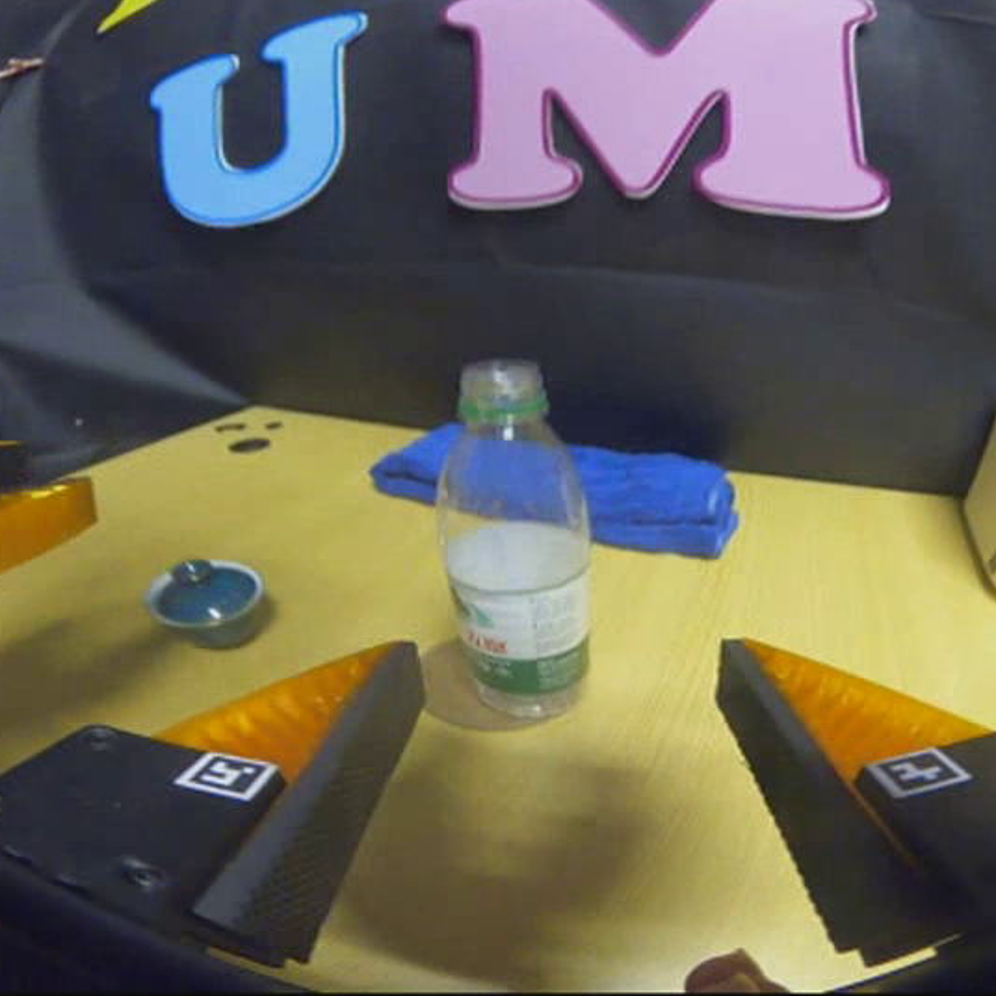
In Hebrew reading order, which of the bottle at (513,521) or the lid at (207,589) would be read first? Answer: the bottle
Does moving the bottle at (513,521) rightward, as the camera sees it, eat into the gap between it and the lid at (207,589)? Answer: no
